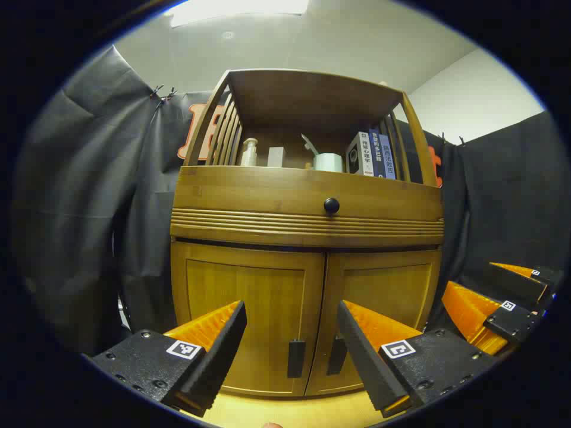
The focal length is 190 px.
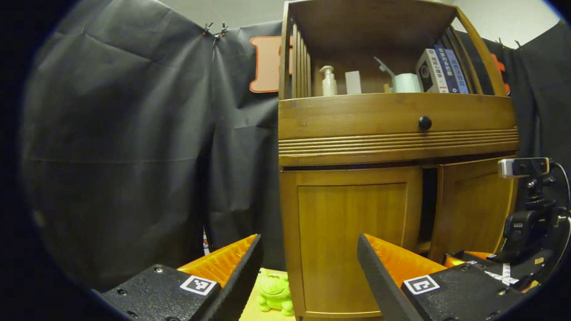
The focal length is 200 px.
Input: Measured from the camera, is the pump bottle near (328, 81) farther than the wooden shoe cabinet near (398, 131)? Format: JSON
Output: {"value": true}
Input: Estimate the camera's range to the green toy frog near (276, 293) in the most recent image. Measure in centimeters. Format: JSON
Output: {"value_cm": 48.3}
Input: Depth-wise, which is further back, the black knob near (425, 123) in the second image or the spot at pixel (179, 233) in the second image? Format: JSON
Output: {"value": "spot at pixel (179, 233) in the second image"}
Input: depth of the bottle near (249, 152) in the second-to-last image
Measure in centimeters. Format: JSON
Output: {"value_cm": 56.2}
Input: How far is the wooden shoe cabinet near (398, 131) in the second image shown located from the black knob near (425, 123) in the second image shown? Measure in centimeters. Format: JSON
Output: {"value_cm": 5.2}
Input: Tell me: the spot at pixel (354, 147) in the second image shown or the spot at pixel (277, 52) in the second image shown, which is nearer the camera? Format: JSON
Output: {"value": "spot at pixel (354, 147) in the second image shown"}
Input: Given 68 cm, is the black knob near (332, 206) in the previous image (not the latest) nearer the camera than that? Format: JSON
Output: {"value": true}
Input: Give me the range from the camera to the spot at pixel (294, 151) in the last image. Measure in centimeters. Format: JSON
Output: {"value_cm": 35.2}
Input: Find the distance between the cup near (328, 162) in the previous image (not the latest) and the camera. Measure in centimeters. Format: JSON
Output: {"value_cm": 46.6}
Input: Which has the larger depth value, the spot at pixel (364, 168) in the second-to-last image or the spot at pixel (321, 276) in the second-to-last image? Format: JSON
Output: {"value": "spot at pixel (364, 168) in the second-to-last image"}
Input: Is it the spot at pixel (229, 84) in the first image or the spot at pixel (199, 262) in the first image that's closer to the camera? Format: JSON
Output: {"value": "spot at pixel (199, 262) in the first image"}
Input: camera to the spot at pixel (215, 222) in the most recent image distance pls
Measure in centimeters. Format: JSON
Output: {"value_cm": 69.1}
